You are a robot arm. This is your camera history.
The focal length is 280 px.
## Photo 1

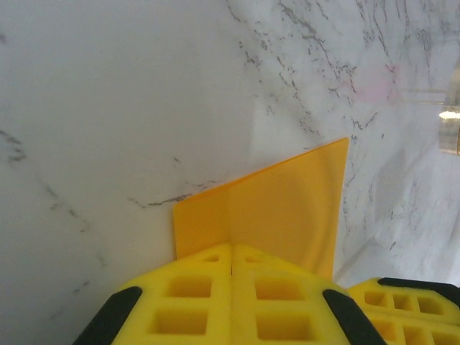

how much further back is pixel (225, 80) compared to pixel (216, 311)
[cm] 2.1 centimetres
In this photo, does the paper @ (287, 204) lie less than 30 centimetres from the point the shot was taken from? Yep
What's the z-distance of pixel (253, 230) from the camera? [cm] 10.0 centimetres
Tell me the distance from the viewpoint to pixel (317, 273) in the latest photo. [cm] 14.7 centimetres
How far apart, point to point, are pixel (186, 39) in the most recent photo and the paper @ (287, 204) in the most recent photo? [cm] 7.2 centimetres
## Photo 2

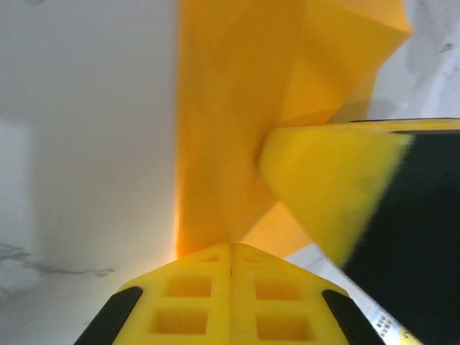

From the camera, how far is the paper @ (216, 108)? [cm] 7.4 centimetres
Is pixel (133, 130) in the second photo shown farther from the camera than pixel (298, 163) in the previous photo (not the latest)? Nope
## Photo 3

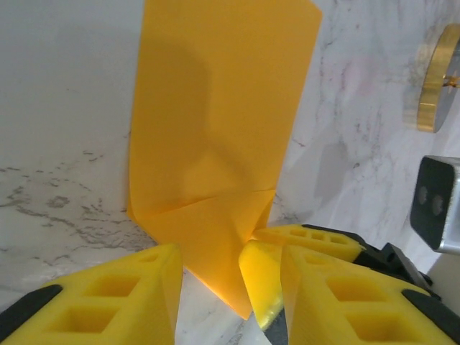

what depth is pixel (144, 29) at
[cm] 9.0 centimetres
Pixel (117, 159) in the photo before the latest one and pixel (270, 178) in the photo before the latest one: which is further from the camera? Pixel (270, 178) in the photo before the latest one
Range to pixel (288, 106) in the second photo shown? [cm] 9.2 centimetres
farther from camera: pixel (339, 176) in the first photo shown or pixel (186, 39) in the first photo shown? Pixel (339, 176) in the first photo shown
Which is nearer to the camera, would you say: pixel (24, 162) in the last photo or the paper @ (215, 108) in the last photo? Pixel (24, 162) in the last photo
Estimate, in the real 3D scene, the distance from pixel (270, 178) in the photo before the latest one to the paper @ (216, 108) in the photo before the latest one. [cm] 2.7 centimetres
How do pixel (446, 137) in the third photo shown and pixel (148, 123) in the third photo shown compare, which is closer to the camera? Pixel (148, 123) in the third photo shown
